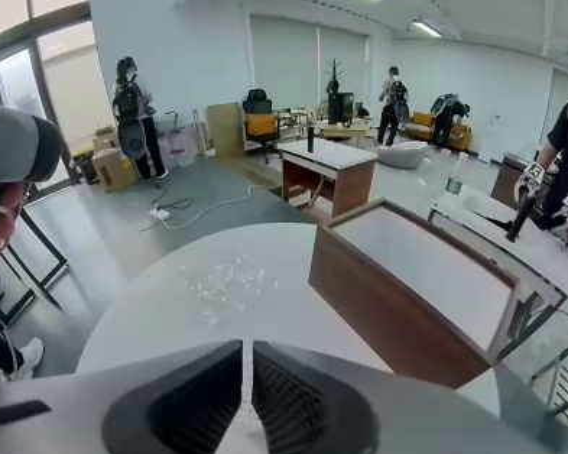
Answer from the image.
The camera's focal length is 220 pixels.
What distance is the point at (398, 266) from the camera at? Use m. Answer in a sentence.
I'd estimate 0.201 m.
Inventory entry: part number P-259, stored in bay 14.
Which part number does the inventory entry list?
P-259
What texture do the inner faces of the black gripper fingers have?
A bumpy, ridged grid texture
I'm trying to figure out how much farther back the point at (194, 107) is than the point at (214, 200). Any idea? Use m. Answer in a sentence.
I'd say 1.077 m.
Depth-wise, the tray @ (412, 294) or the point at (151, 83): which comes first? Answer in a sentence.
The nearer one is the tray @ (412, 294).
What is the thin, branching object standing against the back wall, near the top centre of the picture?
A coat rack
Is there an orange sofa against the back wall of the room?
Yes, there is an orange sofa against the back wall.
